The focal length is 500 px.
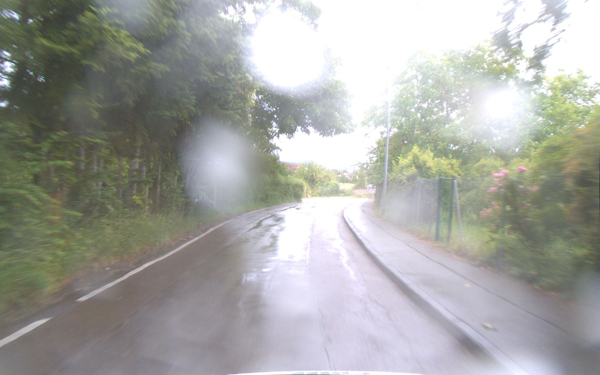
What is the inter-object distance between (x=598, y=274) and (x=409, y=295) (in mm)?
2351

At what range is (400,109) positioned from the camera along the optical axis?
92.6 feet

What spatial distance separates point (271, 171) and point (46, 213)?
2432cm

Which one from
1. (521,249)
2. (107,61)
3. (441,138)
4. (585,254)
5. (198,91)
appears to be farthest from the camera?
(441,138)

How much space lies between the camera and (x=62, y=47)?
7.07 m

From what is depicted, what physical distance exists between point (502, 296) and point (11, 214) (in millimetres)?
6264

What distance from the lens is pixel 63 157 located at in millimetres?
8084

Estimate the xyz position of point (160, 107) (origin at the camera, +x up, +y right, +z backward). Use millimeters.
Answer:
(1598, -3161, -11021)

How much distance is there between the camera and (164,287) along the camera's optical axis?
7259mm

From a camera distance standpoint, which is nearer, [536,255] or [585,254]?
[585,254]

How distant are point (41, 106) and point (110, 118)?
1.94 m

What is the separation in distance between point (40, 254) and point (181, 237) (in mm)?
7094

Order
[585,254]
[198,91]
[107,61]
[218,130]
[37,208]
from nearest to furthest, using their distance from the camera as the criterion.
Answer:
[585,254] < [37,208] < [107,61] < [198,91] < [218,130]

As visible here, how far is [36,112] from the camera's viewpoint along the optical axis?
728 cm

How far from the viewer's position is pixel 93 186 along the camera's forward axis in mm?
9020

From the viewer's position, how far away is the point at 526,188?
26.0 ft

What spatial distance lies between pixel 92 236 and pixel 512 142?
1800 centimetres

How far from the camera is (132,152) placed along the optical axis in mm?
12357

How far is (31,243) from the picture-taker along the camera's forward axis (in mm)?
6448

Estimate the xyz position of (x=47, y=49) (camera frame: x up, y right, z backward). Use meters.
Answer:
(1.64, -3.28, -6.43)

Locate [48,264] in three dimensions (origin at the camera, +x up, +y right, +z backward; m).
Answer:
(-0.97, -3.25, -6.39)

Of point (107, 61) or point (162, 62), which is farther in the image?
point (162, 62)

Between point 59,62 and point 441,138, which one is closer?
point 59,62
